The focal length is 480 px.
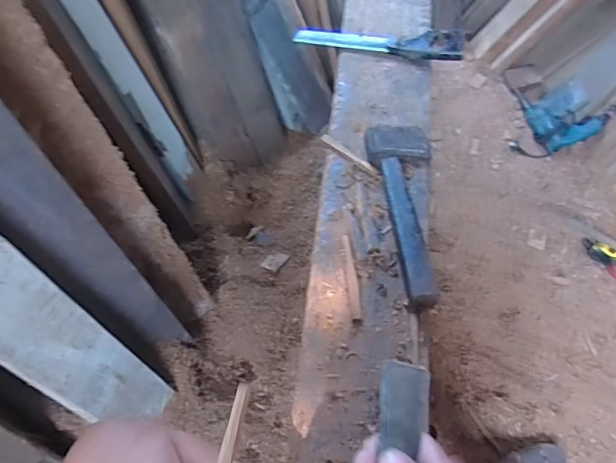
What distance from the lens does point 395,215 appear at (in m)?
0.750

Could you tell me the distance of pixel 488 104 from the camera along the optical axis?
1.646 metres

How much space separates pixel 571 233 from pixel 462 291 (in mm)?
380

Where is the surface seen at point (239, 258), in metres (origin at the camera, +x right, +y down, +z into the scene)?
(-0.180, 0.073, 1.278)

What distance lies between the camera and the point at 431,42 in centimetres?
95.0

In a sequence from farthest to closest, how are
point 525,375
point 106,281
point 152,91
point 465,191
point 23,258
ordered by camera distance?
point 465,191 → point 525,375 → point 152,91 → point 106,281 → point 23,258

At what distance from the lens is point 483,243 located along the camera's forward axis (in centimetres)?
142.1

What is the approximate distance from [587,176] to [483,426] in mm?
847

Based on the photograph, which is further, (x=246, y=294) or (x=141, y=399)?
(x=246, y=294)

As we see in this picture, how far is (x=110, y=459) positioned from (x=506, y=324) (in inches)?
42.22

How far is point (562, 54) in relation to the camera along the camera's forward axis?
1.578 metres

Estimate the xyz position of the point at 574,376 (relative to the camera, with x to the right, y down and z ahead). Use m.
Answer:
(0.679, 0.369, 1.205)

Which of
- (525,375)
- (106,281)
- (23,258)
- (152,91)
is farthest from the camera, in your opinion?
(525,375)

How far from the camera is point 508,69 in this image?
1.683 m

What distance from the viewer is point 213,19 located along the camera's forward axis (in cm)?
118.3

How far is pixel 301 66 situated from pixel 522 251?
84.3 cm

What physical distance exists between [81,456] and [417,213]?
0.553 meters

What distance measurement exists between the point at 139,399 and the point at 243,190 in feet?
2.077

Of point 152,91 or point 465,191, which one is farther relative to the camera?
point 465,191

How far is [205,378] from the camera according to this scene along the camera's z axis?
108.6 cm

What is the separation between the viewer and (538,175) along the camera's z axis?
1511 millimetres

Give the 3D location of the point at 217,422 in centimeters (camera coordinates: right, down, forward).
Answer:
(-18.7, 39.6, 100.1)

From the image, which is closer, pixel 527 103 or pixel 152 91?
pixel 152 91
